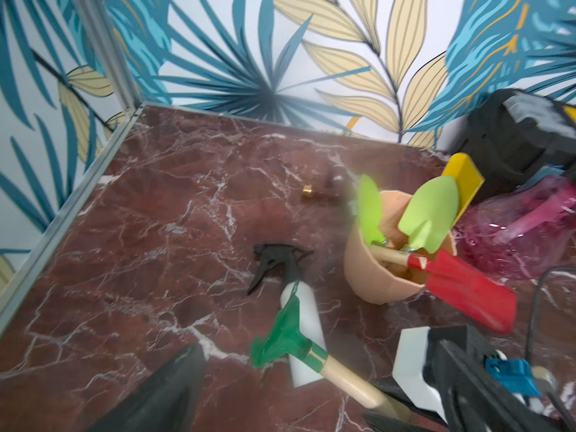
1. To push the brass fitting at [307, 192] toward the yellow scoop at [463, 179], which side of the brass fitting at [307, 192] does my hand go on, right or left, from the camera's view?
Left
2. Turn this picture upside down. Is the yellow scoop at [463, 179] then on the left or right of the rake at [290, 337]?
Left
3. If a lamp at the camera lit two equally pale objects, which would get less light, the yellow scoop at [463, 179] or the brass fitting at [307, 192]?
The brass fitting
4. If the picture were rotated 90 degrees to the left, would the rake at [290, 337] sit below or above the red shovel at [467, 288]?
Below
5. Poking the red shovel at [467, 288] so it drifts toward the brass fitting at [307, 192]: left or right side, as the camera sees it?
Right
6. Moving at the same steady speed straight from the camera, which could the gripper reach last, the rake at [290, 337] or the brass fitting at [307, 192]?
The brass fitting
